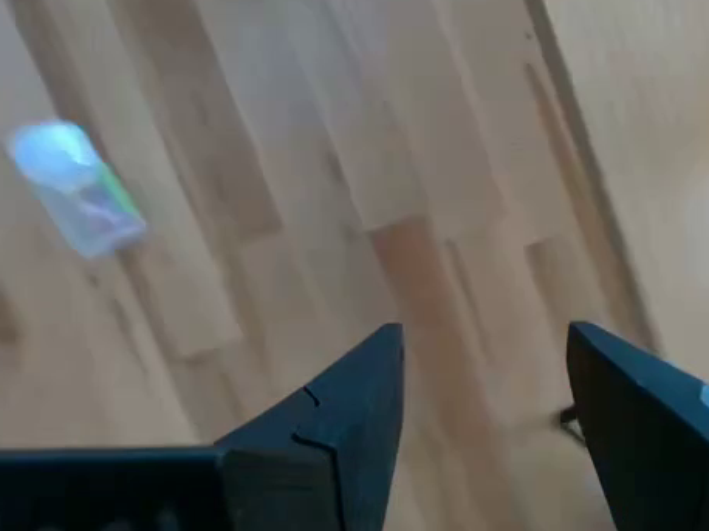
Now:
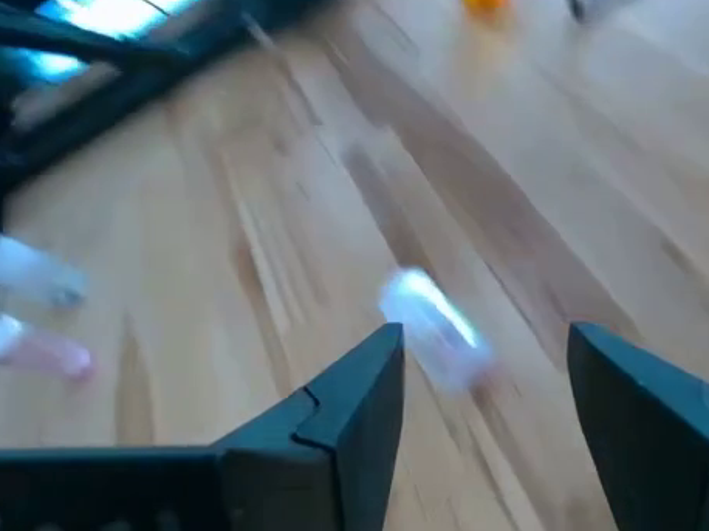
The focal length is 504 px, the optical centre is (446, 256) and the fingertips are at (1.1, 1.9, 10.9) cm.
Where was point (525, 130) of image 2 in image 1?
out of view
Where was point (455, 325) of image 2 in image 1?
[108, 188]
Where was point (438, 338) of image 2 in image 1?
[79, 197]
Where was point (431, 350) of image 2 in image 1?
[70, 207]
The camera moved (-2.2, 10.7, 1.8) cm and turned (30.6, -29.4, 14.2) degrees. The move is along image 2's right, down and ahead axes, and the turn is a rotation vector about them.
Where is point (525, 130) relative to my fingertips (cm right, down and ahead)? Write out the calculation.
Match in image 1: out of view, so can't triangulate
Estimated depth ≈ 33.2 cm
Right of the camera = (x − centre x) × depth ÷ focal length = (525 − 446) × 33.2 ÷ 504 = 5.2 cm
Down from the camera = (y − centre y) × depth ÷ focal length = (130 − 256) × 33.2 ÷ 504 = -8.3 cm
From the fingertips = (right, down, depth) − fingertips = (5.2, -8.3, 33.2) − (1.1, 1.9, 10.9) = (4.1, -10.2, 22.3) cm
Between the fingers? no
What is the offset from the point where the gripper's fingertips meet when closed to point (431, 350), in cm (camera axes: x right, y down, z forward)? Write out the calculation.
Match in image 1: (70, 207)
Lens distortion: small
Corrected for the turn = (70, 207) rotated by (-30.6, 29.4, -14.2) degrees = (393, 535)
Shift in y = 535 − 350 = 185 px
Pixels from centre = 535 − 256 = 279 px
Depth = (focal length × move down − pixels from centre × move ahead) ÷ shift = (504 × 10.7 − 279 × 1.8) ÷ 185 = (5392.8 − 502.2) ÷ 185 = 4890.6 ÷ 185 = 26.4 cm
Right of the camera = (x − centre x) × depth ÷ focal length = (431 − 446) × 26.4 ÷ 504 = -0.8 cm
Down from the camera = (y − centre y) × depth ÷ focal length = (350 − 256) × 26.4 ÷ 504 = 4.9 cm
From the fingertips = (right, down, depth) − fingertips = (-0.8, 4.9, 26.4) − (1.1, 1.9, 10.9) = (-1.9, 3.0, 15.5) cm
Between the fingers? no
